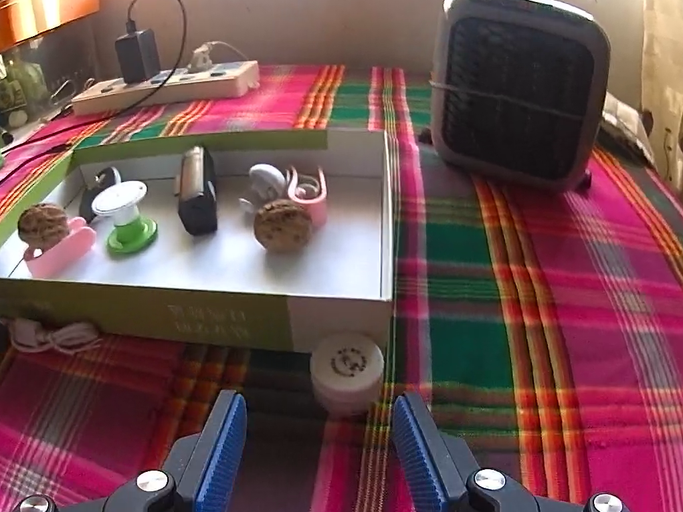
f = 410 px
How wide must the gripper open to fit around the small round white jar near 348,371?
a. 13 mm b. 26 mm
b
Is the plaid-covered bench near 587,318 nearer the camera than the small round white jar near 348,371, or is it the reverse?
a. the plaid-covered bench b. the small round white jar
b
